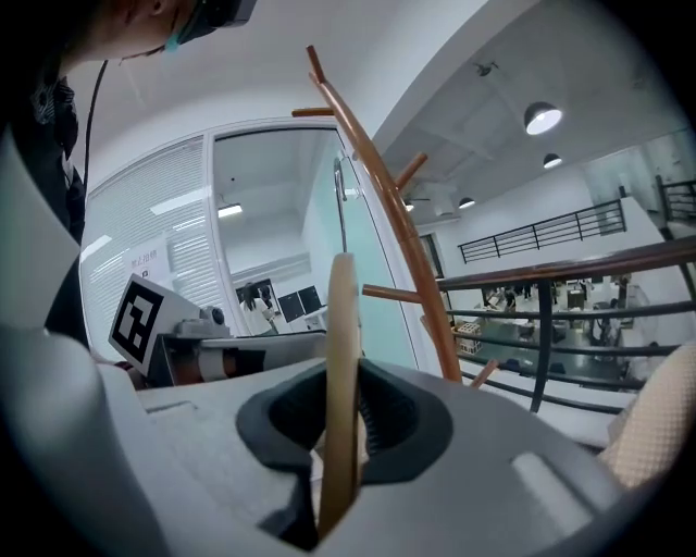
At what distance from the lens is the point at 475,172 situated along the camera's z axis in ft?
14.22

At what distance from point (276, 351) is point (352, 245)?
136.4 cm

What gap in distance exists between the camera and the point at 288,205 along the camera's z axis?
379.3 centimetres

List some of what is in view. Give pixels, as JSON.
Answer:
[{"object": "clothes hanger", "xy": [340, 306]}]

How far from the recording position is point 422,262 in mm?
228

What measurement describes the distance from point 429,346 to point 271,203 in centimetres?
410.5

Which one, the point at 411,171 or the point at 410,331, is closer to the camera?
the point at 411,171

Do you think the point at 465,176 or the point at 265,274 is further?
the point at 465,176

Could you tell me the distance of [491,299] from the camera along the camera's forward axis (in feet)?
21.86

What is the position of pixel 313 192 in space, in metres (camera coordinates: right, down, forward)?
(-0.465, -1.152, 2.032)

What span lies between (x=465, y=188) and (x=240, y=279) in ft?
24.79

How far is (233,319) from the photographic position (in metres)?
0.69

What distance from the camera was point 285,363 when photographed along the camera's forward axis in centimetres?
12.1

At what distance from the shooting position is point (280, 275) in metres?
3.79

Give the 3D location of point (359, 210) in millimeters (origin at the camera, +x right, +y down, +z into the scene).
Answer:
(81, -503, 1172)

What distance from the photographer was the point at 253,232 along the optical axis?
142.92 inches

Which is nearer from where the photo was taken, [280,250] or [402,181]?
[402,181]

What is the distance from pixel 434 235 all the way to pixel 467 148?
10.437 feet
